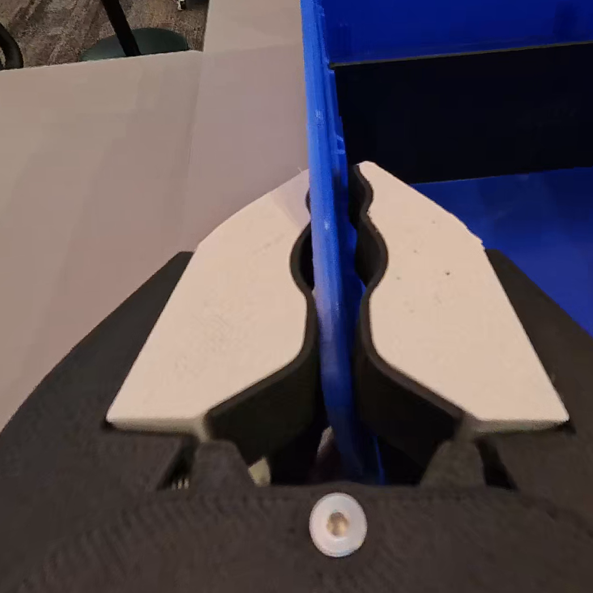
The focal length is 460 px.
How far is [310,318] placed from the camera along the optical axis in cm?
8.1

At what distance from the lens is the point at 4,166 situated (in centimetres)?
37.7

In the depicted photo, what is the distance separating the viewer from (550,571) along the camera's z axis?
0.162 ft

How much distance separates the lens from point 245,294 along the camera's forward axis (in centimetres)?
8.6

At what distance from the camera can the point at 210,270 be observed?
91 mm

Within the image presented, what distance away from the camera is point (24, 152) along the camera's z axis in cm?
38.4

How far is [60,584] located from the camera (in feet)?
0.177

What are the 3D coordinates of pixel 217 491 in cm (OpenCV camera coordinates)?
(-0.8, 2.1, 5.8)

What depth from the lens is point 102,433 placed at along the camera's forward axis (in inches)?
2.74

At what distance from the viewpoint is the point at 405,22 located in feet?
0.886
